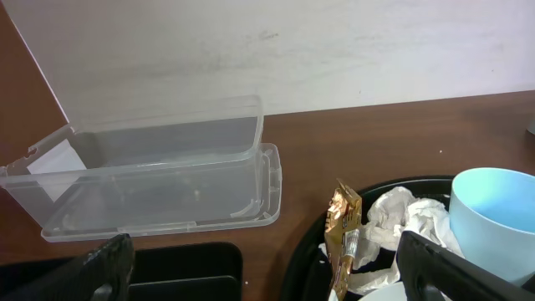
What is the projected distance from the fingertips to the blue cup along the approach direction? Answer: About 13.2 centimetres along the axis.
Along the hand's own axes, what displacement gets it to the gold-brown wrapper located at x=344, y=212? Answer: Shift 7.8 centimetres to the right, 10.7 centimetres down and 15.2 centimetres forward.
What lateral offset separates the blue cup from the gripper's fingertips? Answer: About 20.3 centimetres to the right.
